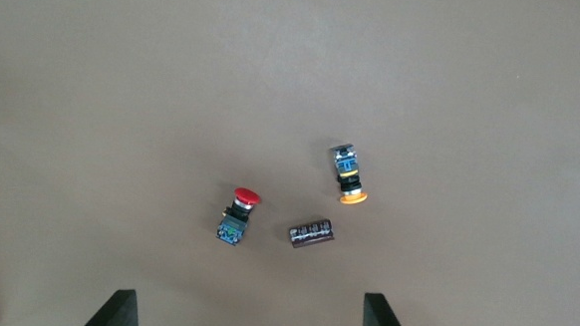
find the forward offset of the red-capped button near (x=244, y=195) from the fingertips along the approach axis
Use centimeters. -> ~38.0 cm.
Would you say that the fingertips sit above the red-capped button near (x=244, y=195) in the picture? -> No.
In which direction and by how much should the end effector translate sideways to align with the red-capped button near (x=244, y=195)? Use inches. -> Left: 1.4 in.
